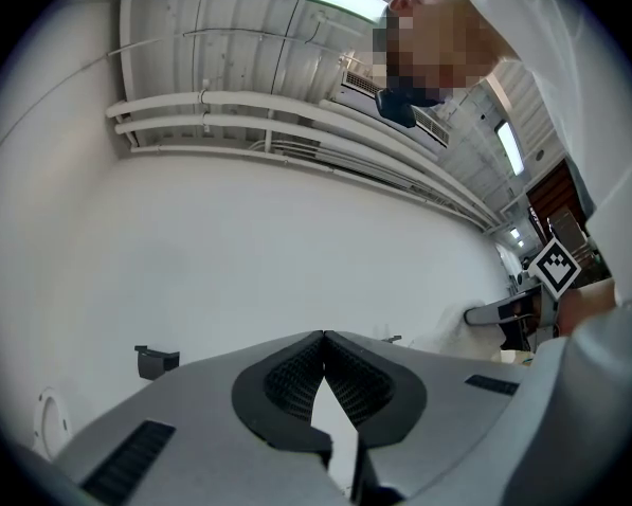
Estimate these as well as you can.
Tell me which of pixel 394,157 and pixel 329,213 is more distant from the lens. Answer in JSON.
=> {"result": "pixel 394,157"}
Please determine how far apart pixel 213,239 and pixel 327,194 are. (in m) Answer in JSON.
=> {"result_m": 1.03}
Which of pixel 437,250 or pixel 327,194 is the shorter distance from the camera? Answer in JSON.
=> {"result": "pixel 327,194"}
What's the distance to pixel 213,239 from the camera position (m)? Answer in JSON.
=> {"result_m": 0.90}
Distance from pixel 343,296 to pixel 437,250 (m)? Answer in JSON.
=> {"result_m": 1.52}
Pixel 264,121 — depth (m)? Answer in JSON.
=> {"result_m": 1.05}
